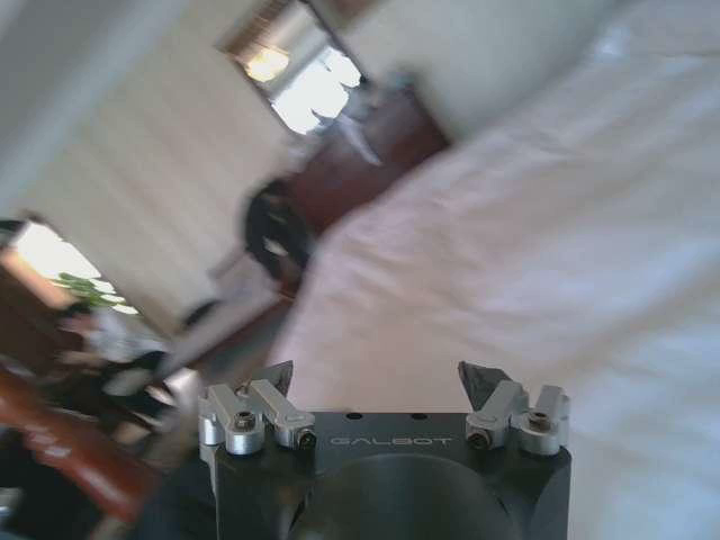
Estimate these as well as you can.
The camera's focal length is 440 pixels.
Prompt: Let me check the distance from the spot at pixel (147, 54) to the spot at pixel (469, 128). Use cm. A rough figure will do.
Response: About 252 cm apart.

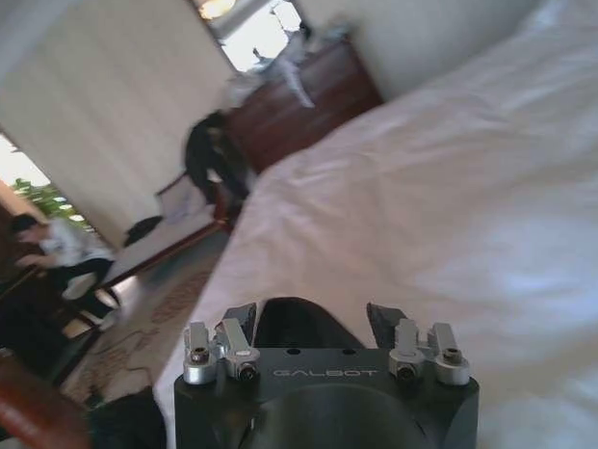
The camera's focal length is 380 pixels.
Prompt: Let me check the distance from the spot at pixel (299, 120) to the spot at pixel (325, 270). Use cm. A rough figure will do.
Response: About 242 cm apart.

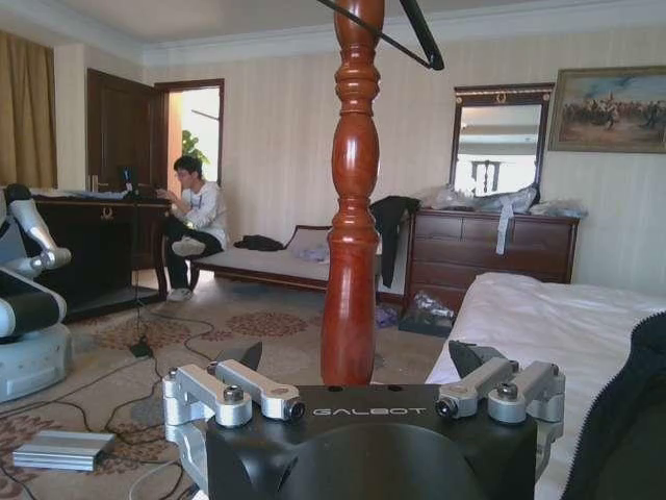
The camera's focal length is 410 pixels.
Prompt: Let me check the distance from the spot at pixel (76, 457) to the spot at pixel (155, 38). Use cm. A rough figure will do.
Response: About 436 cm apart.

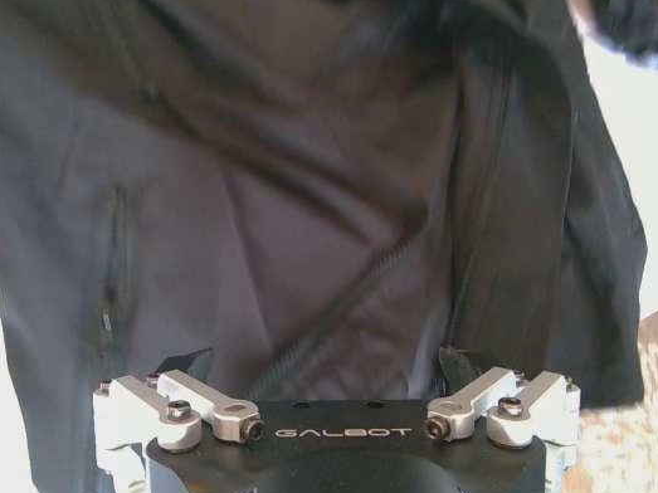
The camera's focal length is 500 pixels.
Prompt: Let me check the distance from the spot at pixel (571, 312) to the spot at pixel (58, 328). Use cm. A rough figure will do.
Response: About 30 cm apart.

